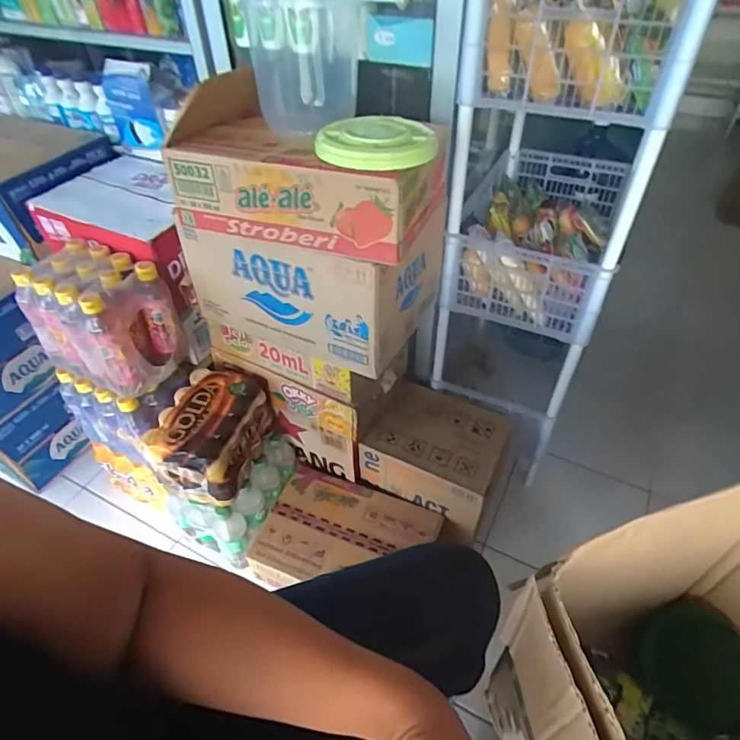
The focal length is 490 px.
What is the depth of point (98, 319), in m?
0.781
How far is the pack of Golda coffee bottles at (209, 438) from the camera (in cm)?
91.7
